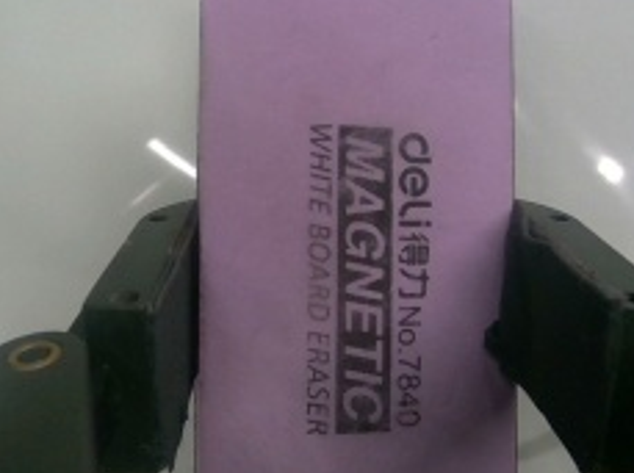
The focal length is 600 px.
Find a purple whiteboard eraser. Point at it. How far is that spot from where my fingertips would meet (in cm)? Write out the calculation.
Where the fingertips would meet: at (345, 247), depth ~ 11.2 cm
Purple whiteboard eraser: at (358, 147), depth ~ 9.0 cm
Ahead = object depth - fingertip depth = 9.0 - 11.2 = -2.2 cm
Right of the fingertips ~ 0.0 cm
Down from the fingertips ~ -1.6 cm
Straight-line distance = sqrt(ahead**2 + right**2 + down**2) = sqrt((-2.2)**2 + 0.0**2 + (-1.6)**2) = 2.7 cm
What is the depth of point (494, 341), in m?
0.091
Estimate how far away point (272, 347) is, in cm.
8.7
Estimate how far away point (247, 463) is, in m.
0.086
